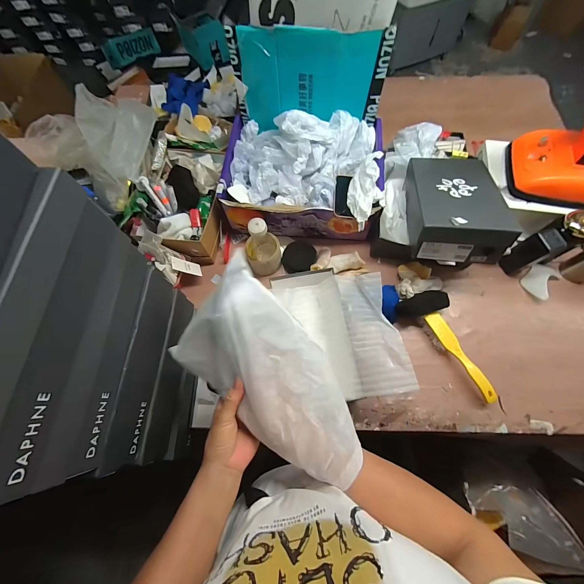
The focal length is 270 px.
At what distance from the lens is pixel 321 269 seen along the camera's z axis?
69.4cm

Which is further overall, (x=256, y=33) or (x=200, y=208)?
(x=200, y=208)

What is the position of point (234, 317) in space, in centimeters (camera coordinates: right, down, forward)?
(-7.4, 3.3, 35.0)

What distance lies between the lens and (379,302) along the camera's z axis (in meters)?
0.58

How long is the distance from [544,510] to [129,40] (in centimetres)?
326.2

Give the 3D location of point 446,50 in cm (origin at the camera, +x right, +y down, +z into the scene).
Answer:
(112.2, -175.7, 196.3)

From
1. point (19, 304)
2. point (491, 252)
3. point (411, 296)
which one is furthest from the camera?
point (411, 296)

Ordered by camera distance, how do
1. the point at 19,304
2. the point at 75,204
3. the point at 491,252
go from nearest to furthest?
the point at 19,304
the point at 75,204
the point at 491,252

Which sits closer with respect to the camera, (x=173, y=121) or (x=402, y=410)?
(x=402, y=410)

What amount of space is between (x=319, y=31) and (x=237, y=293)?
583 mm

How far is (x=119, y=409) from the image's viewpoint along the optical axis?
14.92 inches

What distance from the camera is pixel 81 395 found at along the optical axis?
0.993 feet

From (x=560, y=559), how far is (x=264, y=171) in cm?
128.0

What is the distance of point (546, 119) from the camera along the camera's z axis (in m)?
0.89

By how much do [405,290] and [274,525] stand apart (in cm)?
55.6

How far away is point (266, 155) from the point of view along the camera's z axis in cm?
69.0

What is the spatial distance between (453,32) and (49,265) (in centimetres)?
275.0

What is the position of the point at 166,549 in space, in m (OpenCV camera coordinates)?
(-0.141, 0.288, 0.302)

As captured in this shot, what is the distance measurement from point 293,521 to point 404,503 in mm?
127

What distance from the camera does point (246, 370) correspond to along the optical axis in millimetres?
352

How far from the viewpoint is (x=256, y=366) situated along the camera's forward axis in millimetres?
351

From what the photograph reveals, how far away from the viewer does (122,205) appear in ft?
2.29

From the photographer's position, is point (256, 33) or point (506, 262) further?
point (506, 262)
